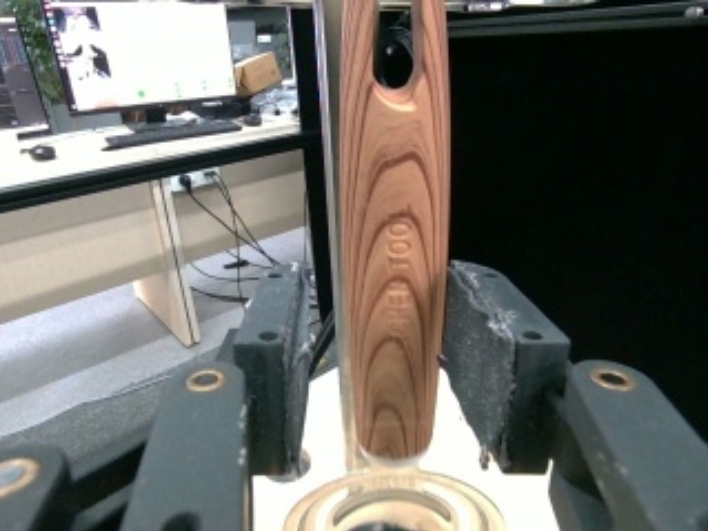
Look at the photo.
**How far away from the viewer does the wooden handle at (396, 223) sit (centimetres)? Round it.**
11cm

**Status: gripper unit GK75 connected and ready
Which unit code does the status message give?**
GK75

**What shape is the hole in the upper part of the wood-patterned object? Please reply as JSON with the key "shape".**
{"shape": "elongated slot with a rounded lower end"}

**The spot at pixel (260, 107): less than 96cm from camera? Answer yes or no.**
no

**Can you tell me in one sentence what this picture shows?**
A wood-grained handle with a slot near its top stands upright between two dark gripper fingers, with an office desk, monitor and keyboard in the background.

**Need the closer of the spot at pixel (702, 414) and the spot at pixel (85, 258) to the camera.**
the spot at pixel (702, 414)

